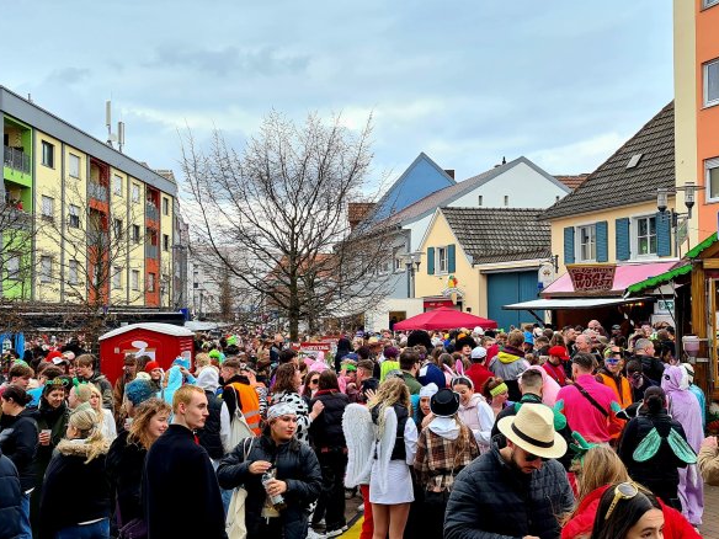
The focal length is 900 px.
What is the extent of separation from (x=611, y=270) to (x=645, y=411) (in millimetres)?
16730

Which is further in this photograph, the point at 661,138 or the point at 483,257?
the point at 483,257

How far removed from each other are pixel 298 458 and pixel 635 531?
144 inches

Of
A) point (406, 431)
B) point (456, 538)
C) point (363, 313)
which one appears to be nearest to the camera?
point (456, 538)

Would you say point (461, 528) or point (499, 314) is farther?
point (499, 314)

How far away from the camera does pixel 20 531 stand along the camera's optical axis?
574 cm

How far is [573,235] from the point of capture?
31166 millimetres

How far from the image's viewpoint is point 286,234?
69.6 feet

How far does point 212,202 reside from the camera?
21.6m

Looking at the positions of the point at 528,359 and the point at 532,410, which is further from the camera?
the point at 528,359

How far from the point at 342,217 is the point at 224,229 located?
2835 millimetres

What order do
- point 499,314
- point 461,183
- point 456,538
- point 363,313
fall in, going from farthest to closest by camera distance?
point 461,183 → point 499,314 → point 363,313 → point 456,538

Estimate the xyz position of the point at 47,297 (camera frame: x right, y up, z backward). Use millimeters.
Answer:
(-14449, -1283, -41828)

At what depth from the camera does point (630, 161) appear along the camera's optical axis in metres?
29.5

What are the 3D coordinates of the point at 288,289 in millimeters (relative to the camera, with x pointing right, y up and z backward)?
(-1725, -495, -21948)

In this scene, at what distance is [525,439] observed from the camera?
4621 mm

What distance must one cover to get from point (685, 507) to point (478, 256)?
98.8 feet

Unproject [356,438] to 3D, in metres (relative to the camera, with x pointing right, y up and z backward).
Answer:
(-0.03, -1.50, -7.96)

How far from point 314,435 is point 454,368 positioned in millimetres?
3885

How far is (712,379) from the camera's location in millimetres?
12915

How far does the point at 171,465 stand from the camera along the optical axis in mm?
5587

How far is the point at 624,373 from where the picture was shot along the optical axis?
11.3 m

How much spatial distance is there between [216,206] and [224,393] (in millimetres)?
12537
